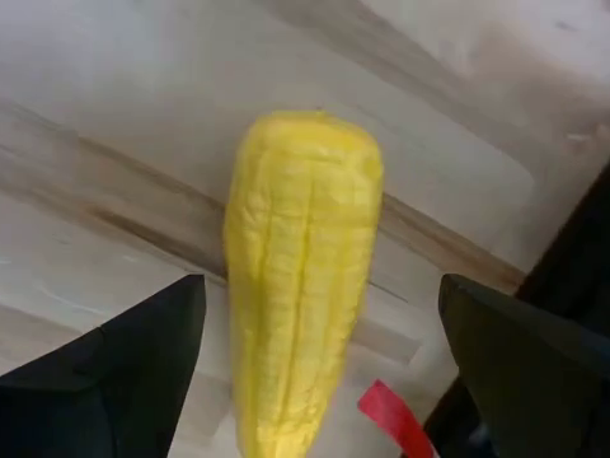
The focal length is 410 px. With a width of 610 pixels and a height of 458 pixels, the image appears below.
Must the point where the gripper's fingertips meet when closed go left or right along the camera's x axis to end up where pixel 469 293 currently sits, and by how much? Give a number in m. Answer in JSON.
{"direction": "right", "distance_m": 0.029}

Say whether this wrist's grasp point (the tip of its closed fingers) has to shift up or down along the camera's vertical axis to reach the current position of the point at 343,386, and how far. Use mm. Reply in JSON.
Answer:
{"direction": "down", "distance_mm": 44}

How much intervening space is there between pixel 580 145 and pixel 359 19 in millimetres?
93

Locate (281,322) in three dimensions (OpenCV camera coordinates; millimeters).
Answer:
(-6, 24, 106)

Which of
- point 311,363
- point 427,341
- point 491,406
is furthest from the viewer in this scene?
point 427,341

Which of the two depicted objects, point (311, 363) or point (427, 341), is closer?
point (311, 363)

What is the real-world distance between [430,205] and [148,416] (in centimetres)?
11.0

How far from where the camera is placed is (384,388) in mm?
166

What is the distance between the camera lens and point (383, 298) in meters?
0.154

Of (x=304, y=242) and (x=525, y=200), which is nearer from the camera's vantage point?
(x=304, y=242)

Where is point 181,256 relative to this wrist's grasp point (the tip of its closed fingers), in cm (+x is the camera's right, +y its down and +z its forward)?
(-4.8, -0.9, 2.4)

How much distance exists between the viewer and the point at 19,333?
0.430ft

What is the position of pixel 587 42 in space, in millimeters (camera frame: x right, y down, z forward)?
(94, -62, 137)

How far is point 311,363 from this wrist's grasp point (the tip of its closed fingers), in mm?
19

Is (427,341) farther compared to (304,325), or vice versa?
(427,341)

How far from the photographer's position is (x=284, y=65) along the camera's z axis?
12.1cm

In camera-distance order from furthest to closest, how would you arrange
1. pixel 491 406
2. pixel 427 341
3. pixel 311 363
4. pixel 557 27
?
pixel 427 341 → pixel 557 27 → pixel 311 363 → pixel 491 406

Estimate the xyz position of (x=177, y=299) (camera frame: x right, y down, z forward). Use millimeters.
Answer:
(-27, 15, 87)

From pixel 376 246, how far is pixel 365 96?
0.167 ft

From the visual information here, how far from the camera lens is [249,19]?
115 mm

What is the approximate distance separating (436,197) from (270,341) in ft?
0.253

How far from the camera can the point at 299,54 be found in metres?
0.121

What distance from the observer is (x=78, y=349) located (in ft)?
0.216

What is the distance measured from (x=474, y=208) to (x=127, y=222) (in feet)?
0.387

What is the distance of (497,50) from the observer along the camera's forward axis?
13.2 cm

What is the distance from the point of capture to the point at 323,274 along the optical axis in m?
0.102

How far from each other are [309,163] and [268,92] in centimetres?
3.7
